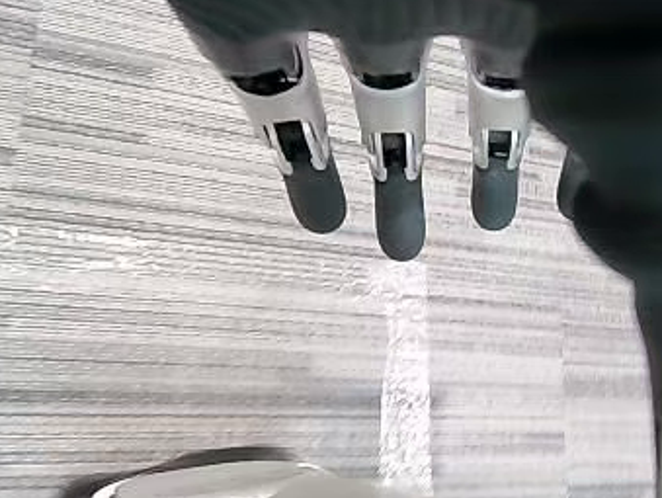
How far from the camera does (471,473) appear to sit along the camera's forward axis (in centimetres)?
54.4

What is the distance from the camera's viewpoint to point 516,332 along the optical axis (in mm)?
594

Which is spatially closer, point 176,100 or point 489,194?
point 489,194

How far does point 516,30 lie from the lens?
2.68 inches

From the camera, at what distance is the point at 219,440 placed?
1.711ft

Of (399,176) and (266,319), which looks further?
(266,319)

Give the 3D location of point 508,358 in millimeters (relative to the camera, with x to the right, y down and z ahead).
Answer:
(184, 112, 584)

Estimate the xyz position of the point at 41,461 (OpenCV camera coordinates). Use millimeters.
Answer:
(-224, 170, 505)

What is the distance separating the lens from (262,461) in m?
0.520

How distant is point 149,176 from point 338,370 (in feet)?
0.778

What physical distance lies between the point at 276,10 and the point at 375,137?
0.263ft

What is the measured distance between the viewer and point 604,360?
23.81 inches

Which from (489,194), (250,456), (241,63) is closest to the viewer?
(241,63)

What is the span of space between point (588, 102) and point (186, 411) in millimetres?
523

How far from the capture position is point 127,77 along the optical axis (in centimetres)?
59.4

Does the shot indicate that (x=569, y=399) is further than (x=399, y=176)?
Yes

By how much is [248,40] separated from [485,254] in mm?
551

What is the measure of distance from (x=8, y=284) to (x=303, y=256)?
0.764ft

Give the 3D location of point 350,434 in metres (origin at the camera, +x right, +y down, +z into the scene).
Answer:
(0.018, 0.171, 0.538)

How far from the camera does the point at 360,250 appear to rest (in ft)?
1.930

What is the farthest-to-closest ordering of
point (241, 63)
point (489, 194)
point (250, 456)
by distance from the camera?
point (250, 456) > point (489, 194) > point (241, 63)

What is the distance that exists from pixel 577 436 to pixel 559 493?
2.47 inches

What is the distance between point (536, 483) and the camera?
55.2 cm
